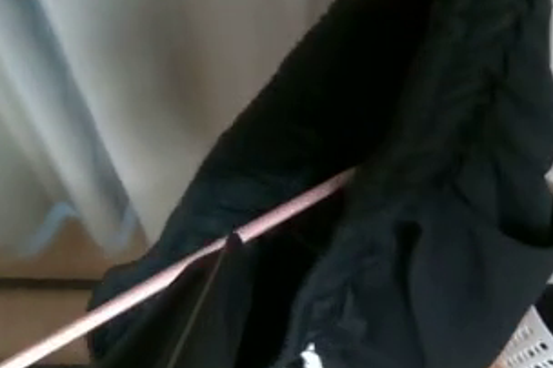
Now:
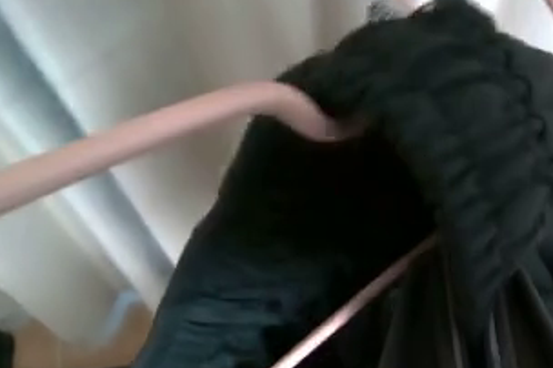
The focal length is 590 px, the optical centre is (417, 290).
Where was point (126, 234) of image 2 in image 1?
[73, 137]
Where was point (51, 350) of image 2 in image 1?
out of view
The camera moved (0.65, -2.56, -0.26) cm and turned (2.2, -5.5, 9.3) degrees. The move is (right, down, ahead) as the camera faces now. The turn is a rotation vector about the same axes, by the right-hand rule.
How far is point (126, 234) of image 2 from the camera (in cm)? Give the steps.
Same point in image 1: (73, 137)
Lens distortion: small
Without the rotation = (73, 137) rotated by (-2.2, 5.5, -9.3) degrees = (130, 218)
Shift in y = 218 − 234 = -16 px
Pixels from centre = 218 − 290 = -72 px
Depth = (focal length × move down − pixels from centre × move ahead) / shift = (590 × (-2.56) − (-72) × (-0.26)) / (-16) = (-1510.4 − 18.72) / (-16) = -1529.12 / (-16) = 95.6 cm
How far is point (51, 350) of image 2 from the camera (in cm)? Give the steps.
Same point in image 1: out of view, so can't triangulate
Depth ≈ 122.4 cm
